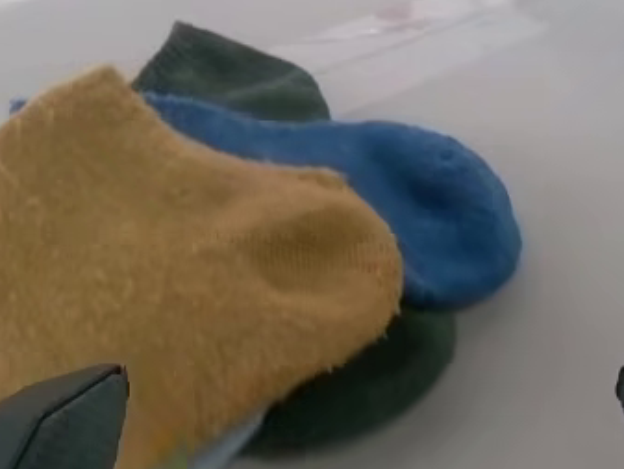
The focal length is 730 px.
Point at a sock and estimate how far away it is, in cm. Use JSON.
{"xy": [200, 63], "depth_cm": 25.0}
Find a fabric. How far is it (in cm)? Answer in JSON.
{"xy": [93, 238], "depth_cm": 14.7}
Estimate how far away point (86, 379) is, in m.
0.092
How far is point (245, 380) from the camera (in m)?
0.144
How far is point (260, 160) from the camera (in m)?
0.188
